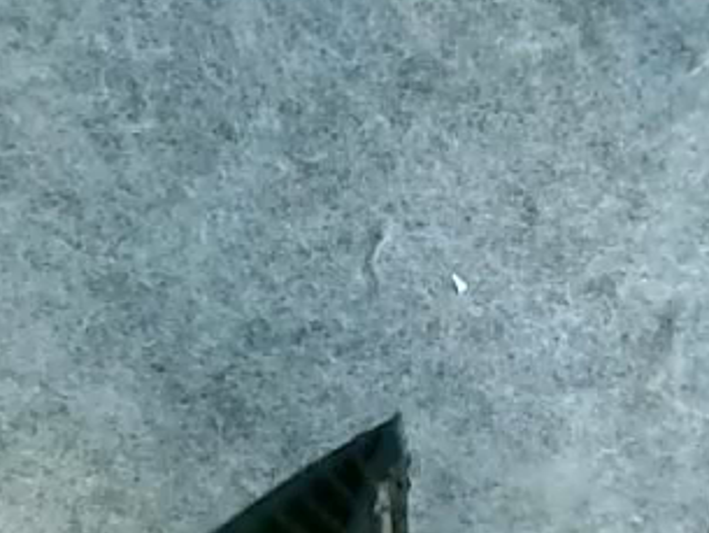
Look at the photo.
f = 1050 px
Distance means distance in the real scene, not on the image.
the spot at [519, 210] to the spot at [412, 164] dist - 0.7 in
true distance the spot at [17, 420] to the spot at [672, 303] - 4.3 in
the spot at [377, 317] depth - 6.7 in
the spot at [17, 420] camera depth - 7.2 in
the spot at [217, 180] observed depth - 6.5 in
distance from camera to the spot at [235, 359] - 6.9 in
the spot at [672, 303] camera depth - 6.4 in
